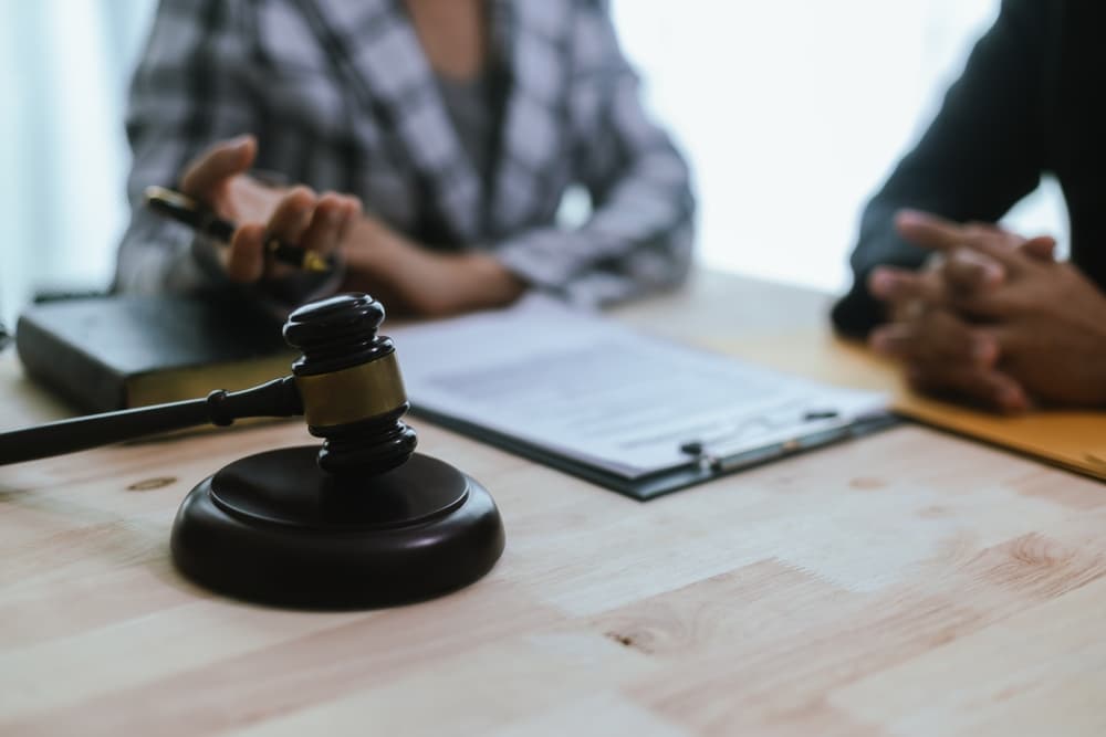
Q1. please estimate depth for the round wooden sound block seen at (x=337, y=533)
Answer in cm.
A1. 63.9 cm or so.

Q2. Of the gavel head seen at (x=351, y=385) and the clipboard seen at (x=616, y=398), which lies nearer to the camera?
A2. Should be the gavel head.

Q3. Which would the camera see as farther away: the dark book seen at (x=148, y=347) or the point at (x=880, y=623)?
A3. I think the dark book seen at (x=148, y=347).

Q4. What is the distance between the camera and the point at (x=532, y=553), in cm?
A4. That's 68.7 cm.

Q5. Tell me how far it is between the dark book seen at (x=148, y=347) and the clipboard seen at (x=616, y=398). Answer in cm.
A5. About 23.4 cm apart.

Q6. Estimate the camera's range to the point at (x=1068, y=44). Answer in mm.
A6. It's about 1108 mm away.

